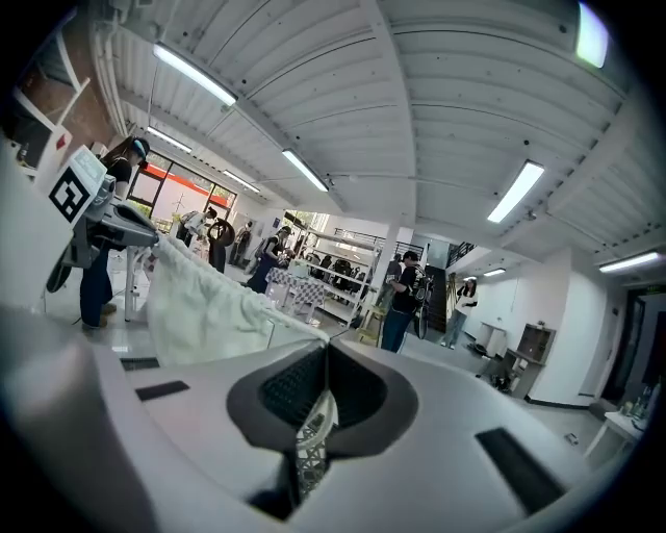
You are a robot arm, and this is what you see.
Input: What's the distance between the point at (228, 148) and the point at (349, 328) in cm? Digits only.
Output: 490
Input: What's the camera's distance to the point at (228, 148) in cm? Digits only.
Output: 275
Input: What is the distance between the camera and the point at (260, 136) in cm? Digits only.
Output: 223
Input: What's the depth to the point at (355, 161) in cm? Digits only.
Output: 233
Input: What distance is the point at (349, 328) from the camera at in cm? Digits only.
Output: 319
Input: In terms of distance to the camera, which is greater: the point at (347, 162) or the point at (346, 208)?
Output: point at (346, 208)
